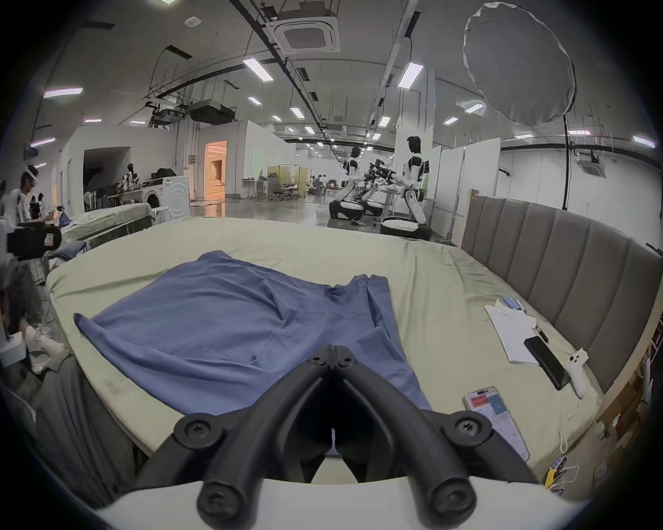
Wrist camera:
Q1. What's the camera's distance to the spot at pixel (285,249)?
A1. 71.1 centimetres

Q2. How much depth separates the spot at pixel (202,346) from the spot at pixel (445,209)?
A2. 306.3 centimetres

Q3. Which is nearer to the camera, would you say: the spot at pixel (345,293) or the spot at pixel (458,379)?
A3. The spot at pixel (458,379)

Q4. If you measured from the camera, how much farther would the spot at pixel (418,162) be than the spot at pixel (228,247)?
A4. 143.1 centimetres

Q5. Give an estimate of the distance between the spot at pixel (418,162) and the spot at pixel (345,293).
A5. 238.6 centimetres

